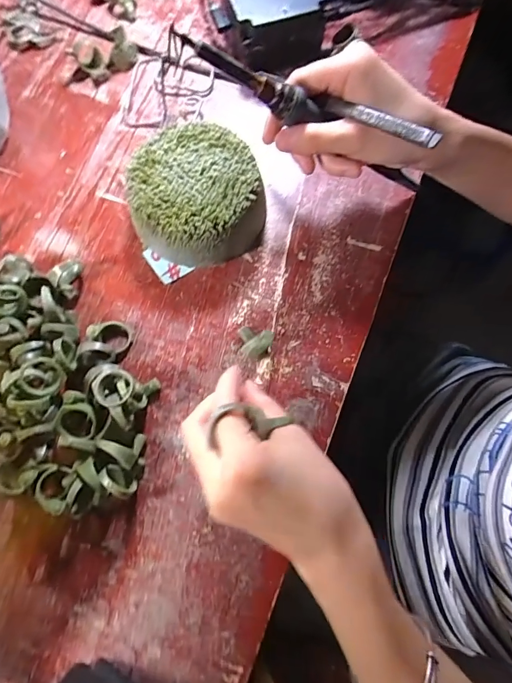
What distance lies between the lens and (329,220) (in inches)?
13.00

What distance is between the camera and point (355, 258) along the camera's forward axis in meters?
0.321

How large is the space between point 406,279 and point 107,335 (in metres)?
0.850

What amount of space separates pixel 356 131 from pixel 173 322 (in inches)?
7.31

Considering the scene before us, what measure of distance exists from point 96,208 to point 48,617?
30.9 centimetres

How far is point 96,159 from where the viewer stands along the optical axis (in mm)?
349

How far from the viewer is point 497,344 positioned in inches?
36.89

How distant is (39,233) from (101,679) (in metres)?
0.325

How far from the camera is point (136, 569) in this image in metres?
0.264

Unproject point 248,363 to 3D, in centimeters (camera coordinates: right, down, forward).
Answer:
(-0.6, 1.7, 30.0)

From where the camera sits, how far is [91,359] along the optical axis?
0.293m

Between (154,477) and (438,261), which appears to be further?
(438,261)

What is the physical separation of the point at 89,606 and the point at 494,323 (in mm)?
994

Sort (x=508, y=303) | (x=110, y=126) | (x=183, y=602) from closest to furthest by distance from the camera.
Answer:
(x=183, y=602), (x=110, y=126), (x=508, y=303)

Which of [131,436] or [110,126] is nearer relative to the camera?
[131,436]

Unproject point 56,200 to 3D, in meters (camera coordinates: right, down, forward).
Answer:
(-0.173, -0.122, 0.337)

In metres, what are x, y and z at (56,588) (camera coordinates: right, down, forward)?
(-0.134, 0.166, 0.261)

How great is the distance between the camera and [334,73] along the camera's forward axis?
24.4cm

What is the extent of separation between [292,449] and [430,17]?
17.28 inches

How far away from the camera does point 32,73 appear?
1.222ft

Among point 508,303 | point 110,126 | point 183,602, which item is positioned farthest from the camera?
point 508,303

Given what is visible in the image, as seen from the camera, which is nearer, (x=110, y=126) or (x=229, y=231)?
(x=229, y=231)

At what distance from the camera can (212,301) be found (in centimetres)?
31.3
